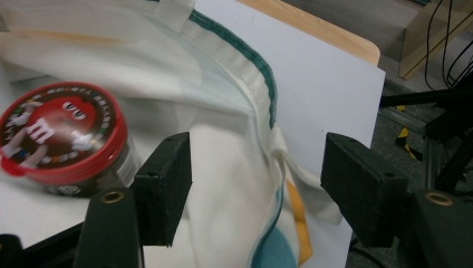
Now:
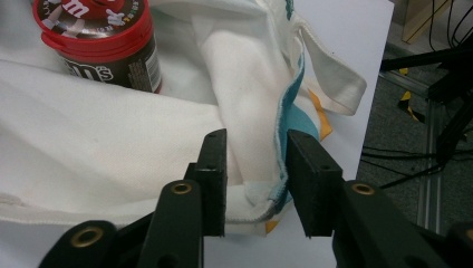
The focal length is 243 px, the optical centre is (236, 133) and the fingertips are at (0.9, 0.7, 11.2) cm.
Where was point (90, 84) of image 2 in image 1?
[53, 203]
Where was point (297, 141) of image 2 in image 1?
out of view
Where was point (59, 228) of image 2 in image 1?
out of view
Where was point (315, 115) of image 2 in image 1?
[294, 234]
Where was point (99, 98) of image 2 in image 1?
[59, 222]
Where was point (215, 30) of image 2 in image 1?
[197, 123]
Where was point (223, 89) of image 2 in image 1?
[197, 205]
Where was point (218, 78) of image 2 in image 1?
[193, 189]
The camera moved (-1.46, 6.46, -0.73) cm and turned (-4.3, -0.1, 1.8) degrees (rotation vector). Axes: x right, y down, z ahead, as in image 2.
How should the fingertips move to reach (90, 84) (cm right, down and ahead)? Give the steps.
Match in image 1: (53, 203)
Lens distortion: small
Corrected for the turn = (53, 203) rotated by (4.3, 0.1, -1.8) degrees = (59, 189)
Parallax in y = 189 − 84 = 105 px
Pixels from centre = 189 − 133 = 56 px
Depth = (focal length × move down − pixels from centre × move ahead) / parallax = (243 × 6.46 − 56 × (-0.73)) / 105 = (1569.78 − (-40.88)) / 105 = 1610.66 / 105 = 15.3 cm
Right of the camera = (x − centre x) × depth / focal length = (90 − 236) × 15.3 / 243 = -9.2 cm
Down from the camera = (y − centre y) × depth / focal length = (84 − 133) × 15.3 / 243 = -3.1 cm
From the fingertips = (right, down, depth) − fingertips = (-9.2, -3.1, 15.3) − (0.9, 0.7, 11.2) = (-10.1, -3.8, 4.1) cm
Between the fingers? no
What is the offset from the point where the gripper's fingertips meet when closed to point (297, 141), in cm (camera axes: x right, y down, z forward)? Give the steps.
Match in image 1: out of view, so can't triangulate
Estimated depth ≈ 9.4 cm
Right of the camera = (x − centre x) × depth / focal length = (297 − 236) × 9.4 / 243 = 2.4 cm
Down from the camera = (y − centre y) × depth / focal length = (141 − 133) × 9.4 / 243 = 0.3 cm
From the fingertips = (right, down, depth) − fingertips = (2.4, 0.3, 9.4) − (0.9, 0.7, 11.2) = (1.5, -0.4, -1.8) cm
Between the fingers? yes
